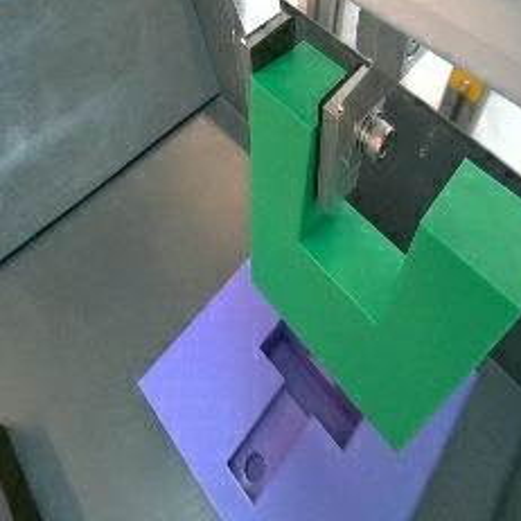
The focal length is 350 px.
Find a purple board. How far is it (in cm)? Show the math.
Pixel: (262, 427)
Endpoints: (164, 355), (424, 484)
Span in the image = √((424 - 164)² + (484 - 355)²) = 290 px
Actual span ≈ 24.8 cm
Distance = focal length · actual span / span in the image = 350 · 24.8 / 290 = 29.9 cm
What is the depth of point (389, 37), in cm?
10.0
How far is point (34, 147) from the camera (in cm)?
44.7
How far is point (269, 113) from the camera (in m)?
0.129
